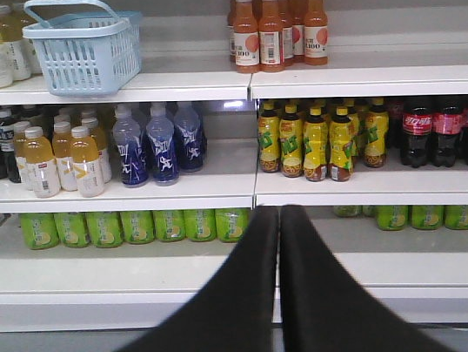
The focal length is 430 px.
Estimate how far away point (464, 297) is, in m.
1.147
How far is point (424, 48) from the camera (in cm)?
130.4
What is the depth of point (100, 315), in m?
1.216
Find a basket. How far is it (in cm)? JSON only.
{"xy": [88, 50], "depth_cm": 91.9}
